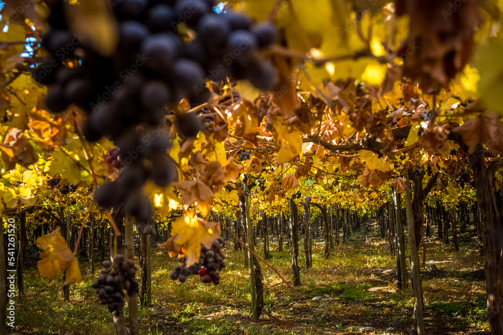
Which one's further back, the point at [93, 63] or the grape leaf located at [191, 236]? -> the grape leaf located at [191, 236]
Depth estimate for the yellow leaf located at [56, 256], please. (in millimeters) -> 803 millimetres
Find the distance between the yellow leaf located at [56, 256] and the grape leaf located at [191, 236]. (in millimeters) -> 280 millimetres
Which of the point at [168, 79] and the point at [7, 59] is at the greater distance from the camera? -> the point at [7, 59]
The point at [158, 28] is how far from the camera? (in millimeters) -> 495 millimetres
